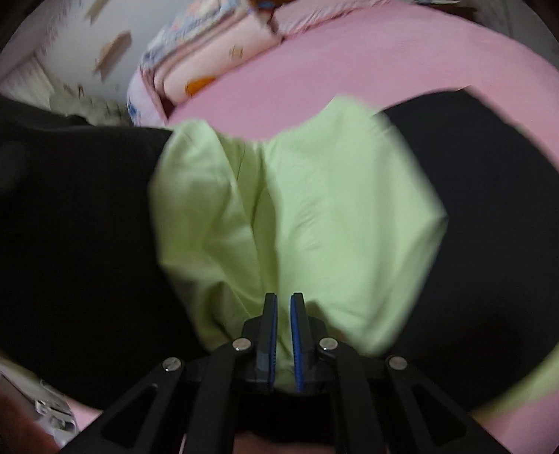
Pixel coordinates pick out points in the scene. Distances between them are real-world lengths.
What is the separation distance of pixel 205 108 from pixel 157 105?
19.69 inches

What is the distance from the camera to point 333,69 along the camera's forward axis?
16.37 inches

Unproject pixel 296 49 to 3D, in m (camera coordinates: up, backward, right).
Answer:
(0.651, -0.642, 0.057)

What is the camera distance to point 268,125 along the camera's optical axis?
1.337 feet

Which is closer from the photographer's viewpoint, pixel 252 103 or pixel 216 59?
pixel 252 103

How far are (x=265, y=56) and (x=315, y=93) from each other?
61.7 centimetres

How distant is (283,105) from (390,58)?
26.5 cm

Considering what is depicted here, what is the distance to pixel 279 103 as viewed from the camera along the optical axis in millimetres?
440

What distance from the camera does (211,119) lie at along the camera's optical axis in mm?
620

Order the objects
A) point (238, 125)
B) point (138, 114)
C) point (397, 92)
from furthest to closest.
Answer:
1. point (138, 114)
2. point (238, 125)
3. point (397, 92)

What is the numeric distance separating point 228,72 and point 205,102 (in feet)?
0.908

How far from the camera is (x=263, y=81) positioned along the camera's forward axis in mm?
579

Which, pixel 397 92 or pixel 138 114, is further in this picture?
pixel 138 114

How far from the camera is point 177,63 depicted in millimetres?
841

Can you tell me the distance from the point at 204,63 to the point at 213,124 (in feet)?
1.942

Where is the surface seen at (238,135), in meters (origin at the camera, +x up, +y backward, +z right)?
(0.196, -0.454, -0.089)

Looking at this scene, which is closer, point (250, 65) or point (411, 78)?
point (411, 78)

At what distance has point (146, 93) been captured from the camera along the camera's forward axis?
0.903m

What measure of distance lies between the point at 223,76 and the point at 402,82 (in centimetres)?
93.0

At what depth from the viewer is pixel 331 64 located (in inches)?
17.33

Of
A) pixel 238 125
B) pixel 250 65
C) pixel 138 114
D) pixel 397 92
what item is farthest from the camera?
pixel 138 114

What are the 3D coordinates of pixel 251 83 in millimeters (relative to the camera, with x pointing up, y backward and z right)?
(467, -627, -92)
